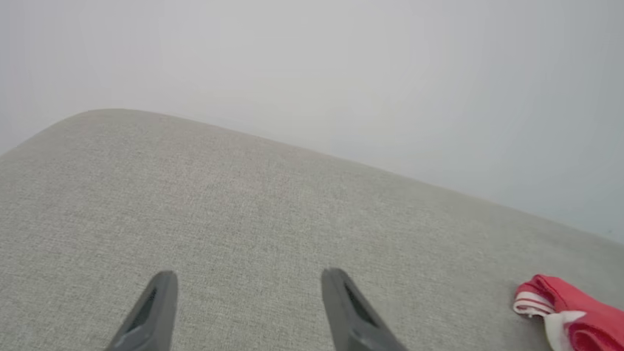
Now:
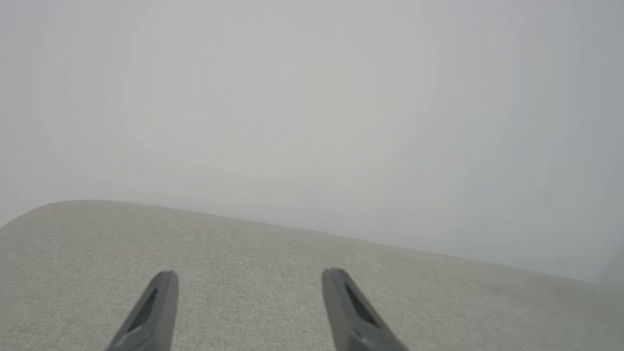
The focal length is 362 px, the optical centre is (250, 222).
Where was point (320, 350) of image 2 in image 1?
[372, 269]
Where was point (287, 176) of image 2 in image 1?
[339, 106]
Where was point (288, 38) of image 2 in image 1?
out of view
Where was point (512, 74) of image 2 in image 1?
[606, 13]
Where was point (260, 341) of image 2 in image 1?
[312, 253]
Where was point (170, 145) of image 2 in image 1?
[220, 61]
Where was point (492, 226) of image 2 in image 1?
[548, 184]
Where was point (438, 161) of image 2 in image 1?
[505, 105]
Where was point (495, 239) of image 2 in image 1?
[548, 197]
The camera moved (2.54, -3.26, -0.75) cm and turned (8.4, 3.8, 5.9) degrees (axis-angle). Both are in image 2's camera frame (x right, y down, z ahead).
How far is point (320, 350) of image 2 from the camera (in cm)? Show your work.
Match in image 1: (372, 269)
Lens distortion: small
Corrected for the turn = (372, 269) rotated by (-8.4, -3.8, -5.9) degrees = (356, 311)
Shift in y = 311 - 350 = -39 px
Pixels from centre = 311 - 222 = 89 px
Depth = (focal length · move down - pixels from centre · move ahead) / shift = (362 · (-3.26) - 89 · (-0.75)) / (-39) = (-1180.12 - (-66.75)) / (-39) = -1113.37 / (-39) = 28.5 cm
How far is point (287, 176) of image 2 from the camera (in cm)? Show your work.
Match in image 1: (339, 106)
Lens distortion: small
Corrected for the turn = (339, 106) rotated by (-8.4, -3.8, -5.9) degrees = (302, 156)
Shift in y = 156 - 176 = -20 px
Pixels from centre = 156 - 222 = -66 px
Depth = (focal length · move down - pixels from centre · move ahead) / shift = (362 · (-3.26) - (-66) · (-0.75)) / (-20) = (-1180.12 - 49.5) / (-20) = -1229.62 / (-20) = 61.5 cm
